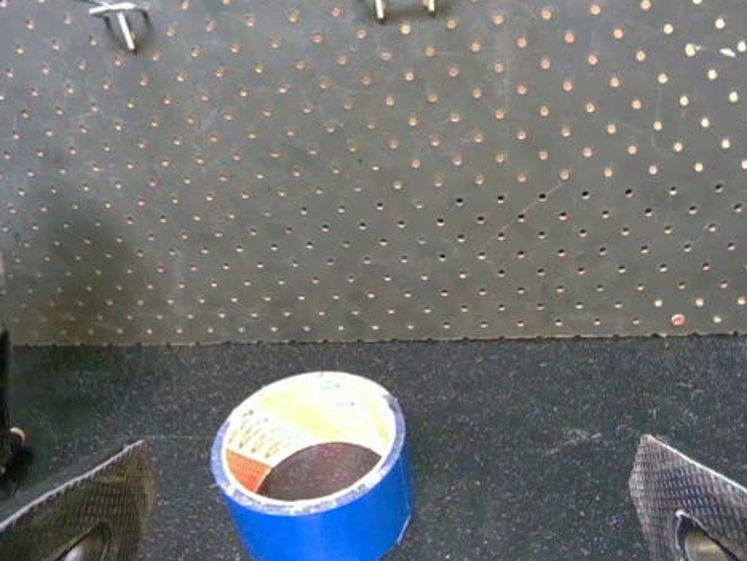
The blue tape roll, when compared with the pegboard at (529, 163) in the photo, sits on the left.
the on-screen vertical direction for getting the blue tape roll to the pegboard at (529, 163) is up
